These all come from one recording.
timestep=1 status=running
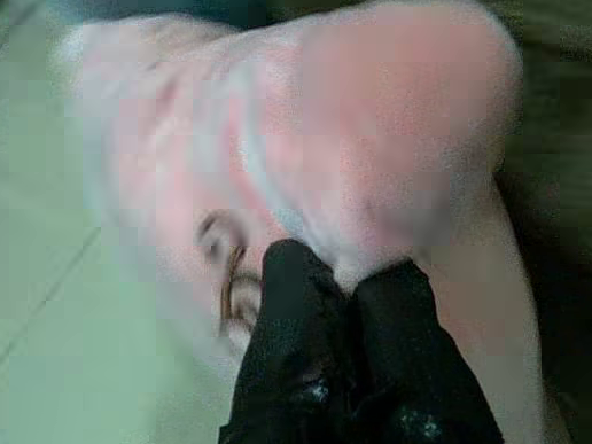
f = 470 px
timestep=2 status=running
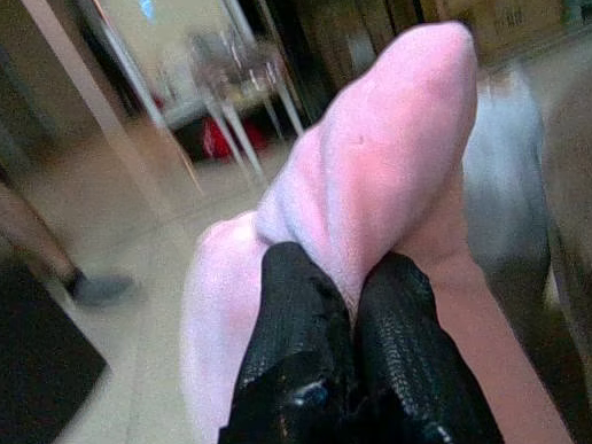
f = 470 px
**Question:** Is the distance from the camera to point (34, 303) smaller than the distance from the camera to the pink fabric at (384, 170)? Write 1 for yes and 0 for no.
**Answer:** 0

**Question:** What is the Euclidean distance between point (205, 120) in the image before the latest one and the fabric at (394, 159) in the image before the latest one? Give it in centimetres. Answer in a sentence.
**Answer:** The distance separating point (205, 120) in the image before the latest one and the fabric at (394, 159) in the image before the latest one is roughly 6.3 cm.

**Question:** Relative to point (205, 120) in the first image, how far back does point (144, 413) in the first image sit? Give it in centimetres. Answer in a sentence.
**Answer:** Seen from the camera, point (144, 413) in the first image lies further off than point (205, 120) in the first image by about 40.6 cm.

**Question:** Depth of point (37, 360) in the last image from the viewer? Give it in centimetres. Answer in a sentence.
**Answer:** Point (37, 360) in the last image is at a depth of 87.5 cm.

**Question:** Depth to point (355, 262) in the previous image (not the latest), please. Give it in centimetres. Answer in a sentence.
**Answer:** Point (355, 262) in the previous image (not the latest) lies at roughly 7.5 cm from the camera.

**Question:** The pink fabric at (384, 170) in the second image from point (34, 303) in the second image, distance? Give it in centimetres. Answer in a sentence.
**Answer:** The actual distance between the pink fabric at (384, 170) in the second image and point (34, 303) in the second image is close to 96.7 cm.

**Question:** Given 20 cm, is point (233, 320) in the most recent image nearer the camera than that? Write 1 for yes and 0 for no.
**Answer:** 1

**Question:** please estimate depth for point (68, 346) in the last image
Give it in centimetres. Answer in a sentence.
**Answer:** The range from the camera to point (68, 346) in the last image is 92.9 cm.

